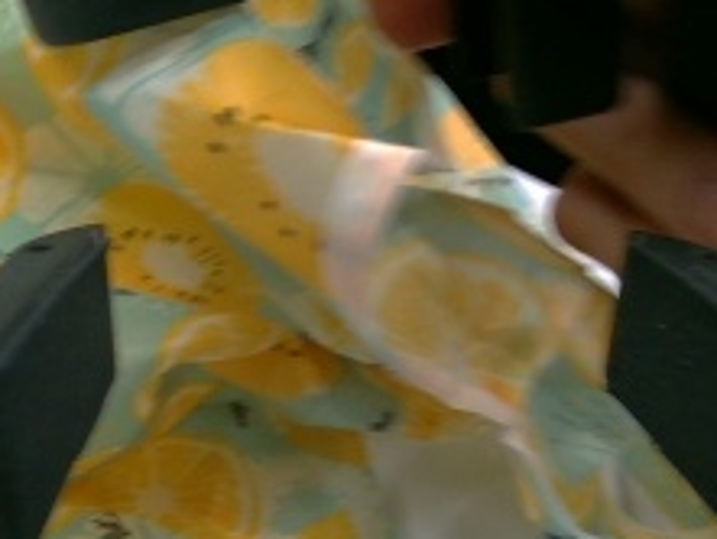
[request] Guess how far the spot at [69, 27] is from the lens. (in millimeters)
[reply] 98
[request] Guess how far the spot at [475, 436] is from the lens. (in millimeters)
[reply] 230
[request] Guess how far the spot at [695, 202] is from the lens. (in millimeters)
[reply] 126
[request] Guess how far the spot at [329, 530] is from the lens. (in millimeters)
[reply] 181
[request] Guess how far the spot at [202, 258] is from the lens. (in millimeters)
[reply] 147
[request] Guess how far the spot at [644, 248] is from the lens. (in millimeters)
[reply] 106
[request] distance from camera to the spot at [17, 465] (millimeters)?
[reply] 70
